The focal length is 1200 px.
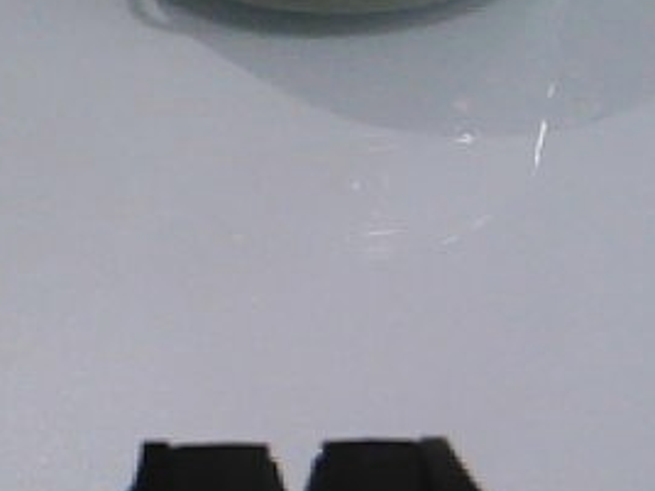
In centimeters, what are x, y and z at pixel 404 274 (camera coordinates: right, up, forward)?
(2.9, -1.1, 45.0)

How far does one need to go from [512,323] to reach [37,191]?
0.665ft

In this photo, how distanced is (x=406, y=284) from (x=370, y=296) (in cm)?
1.5

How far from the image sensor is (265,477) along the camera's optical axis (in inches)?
4.25

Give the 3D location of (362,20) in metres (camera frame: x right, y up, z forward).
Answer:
(0.017, 0.111, 0.592)

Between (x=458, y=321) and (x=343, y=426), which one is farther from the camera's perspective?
(x=458, y=321)

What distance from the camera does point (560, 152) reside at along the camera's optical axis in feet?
1.667

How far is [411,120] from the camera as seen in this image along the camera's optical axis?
0.527 m

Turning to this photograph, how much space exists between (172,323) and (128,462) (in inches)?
2.43

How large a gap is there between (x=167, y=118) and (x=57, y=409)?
170mm

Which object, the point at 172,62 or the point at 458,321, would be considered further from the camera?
the point at 172,62

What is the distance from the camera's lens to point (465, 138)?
0.517 m

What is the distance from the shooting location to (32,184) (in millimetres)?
498

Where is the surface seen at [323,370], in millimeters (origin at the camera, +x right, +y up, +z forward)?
(-1, -43, 415)

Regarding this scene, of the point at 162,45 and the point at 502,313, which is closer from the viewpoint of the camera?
the point at 502,313

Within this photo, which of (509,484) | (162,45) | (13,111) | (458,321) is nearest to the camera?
(509,484)

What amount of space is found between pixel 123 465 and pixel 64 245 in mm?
113

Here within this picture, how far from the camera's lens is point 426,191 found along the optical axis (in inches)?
19.24

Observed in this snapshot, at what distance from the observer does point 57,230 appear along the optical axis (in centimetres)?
47.6

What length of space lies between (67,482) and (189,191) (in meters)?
0.148

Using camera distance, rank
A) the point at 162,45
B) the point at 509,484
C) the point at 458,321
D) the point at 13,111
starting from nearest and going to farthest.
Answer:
1. the point at 509,484
2. the point at 458,321
3. the point at 13,111
4. the point at 162,45

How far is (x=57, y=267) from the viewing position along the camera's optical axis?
45.9 cm

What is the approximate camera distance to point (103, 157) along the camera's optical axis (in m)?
0.511
